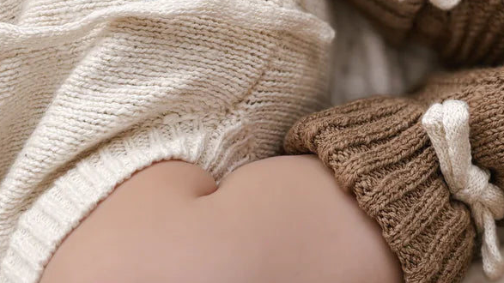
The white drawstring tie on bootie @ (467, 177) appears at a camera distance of 37.2 centimeters.
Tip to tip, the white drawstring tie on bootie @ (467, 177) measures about 5.2 centimeters.
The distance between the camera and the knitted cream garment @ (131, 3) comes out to 37.3 centimeters.
